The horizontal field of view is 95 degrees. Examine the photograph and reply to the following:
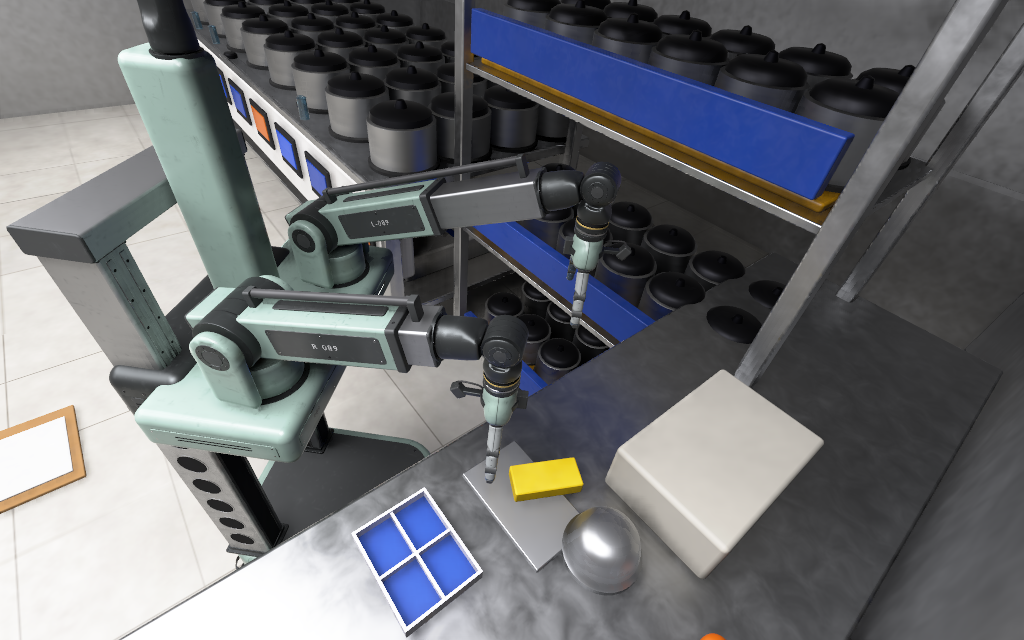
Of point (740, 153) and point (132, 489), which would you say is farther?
point (132, 489)

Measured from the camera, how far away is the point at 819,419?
1092 millimetres

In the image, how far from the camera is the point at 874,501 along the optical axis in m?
0.94

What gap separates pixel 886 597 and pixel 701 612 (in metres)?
0.36

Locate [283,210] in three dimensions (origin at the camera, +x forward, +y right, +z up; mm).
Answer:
(3259, -1579, 757)

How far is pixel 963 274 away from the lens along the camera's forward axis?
2.59 metres

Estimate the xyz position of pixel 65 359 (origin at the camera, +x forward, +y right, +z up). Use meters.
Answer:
(2.150, -2.036, -0.180)

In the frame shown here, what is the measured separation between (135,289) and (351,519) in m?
0.52

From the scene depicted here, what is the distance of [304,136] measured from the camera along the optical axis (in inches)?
84.40

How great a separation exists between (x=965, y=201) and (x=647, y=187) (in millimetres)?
2018

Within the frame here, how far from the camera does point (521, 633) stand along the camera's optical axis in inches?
28.42

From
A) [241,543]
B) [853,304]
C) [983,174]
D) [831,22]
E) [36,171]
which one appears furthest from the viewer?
[36,171]

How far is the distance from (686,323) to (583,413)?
18.25 inches

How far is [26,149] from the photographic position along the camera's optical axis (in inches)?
141.43

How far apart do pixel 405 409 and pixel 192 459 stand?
43.04 inches

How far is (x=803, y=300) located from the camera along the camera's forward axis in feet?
3.16

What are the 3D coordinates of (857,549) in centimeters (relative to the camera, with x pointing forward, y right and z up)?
(86.7, 63.5, -42.2)

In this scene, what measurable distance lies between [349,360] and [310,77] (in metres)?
1.85

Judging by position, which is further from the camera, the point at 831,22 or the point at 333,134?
the point at 831,22

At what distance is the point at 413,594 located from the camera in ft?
2.43

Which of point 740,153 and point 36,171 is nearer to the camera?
point 740,153

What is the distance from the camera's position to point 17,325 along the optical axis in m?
2.28

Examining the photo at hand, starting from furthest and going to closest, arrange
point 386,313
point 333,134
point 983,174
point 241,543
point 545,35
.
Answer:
1. point 983,174
2. point 333,134
3. point 241,543
4. point 545,35
5. point 386,313
